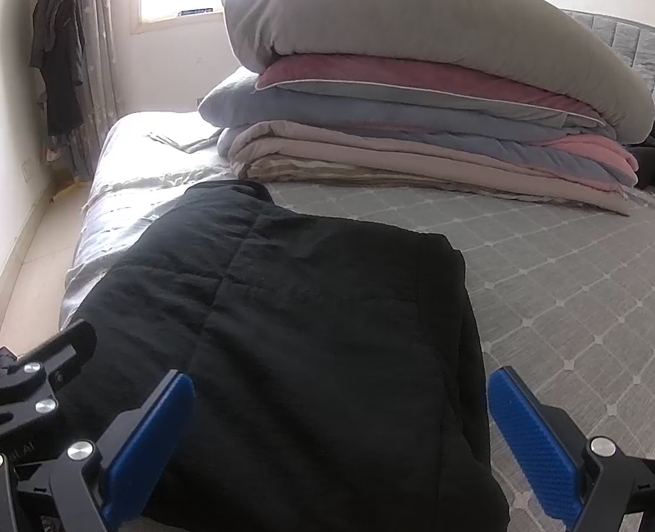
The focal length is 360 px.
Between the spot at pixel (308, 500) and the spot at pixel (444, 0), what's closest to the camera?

the spot at pixel (308, 500)

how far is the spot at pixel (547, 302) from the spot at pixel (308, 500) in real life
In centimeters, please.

36.9 centimetres

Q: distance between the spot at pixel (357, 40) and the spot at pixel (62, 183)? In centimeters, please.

203.0 centimetres

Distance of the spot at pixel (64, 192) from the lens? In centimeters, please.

170.2 centimetres

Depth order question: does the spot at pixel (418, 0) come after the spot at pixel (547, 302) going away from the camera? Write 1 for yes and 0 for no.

1

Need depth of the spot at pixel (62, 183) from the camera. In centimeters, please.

170.7 centimetres

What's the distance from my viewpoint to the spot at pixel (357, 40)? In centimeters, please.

50.8 centimetres

